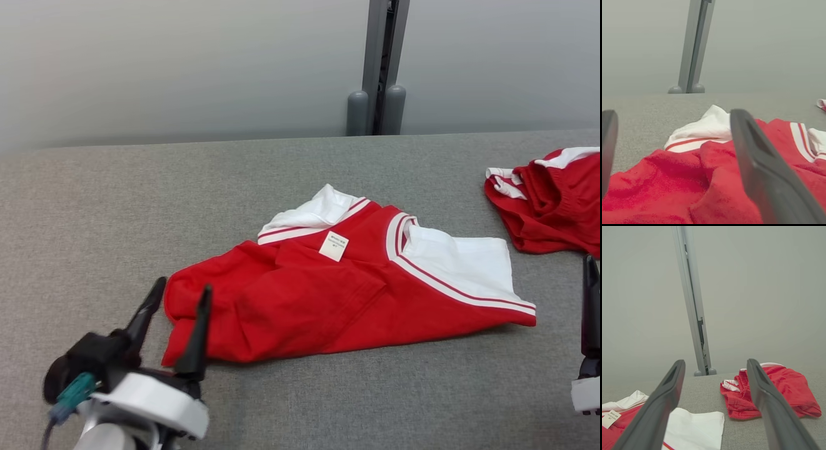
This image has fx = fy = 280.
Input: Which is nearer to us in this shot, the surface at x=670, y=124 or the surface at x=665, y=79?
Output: Looking at the surface at x=670, y=124 and the surface at x=665, y=79, the camera sits closer to the surface at x=670, y=124.
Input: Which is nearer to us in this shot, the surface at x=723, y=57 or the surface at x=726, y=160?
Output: Looking at the surface at x=723, y=57 and the surface at x=726, y=160, the camera sits closer to the surface at x=726, y=160.
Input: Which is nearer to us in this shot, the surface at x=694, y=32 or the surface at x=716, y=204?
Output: Looking at the surface at x=694, y=32 and the surface at x=716, y=204, the camera sits closer to the surface at x=716, y=204.
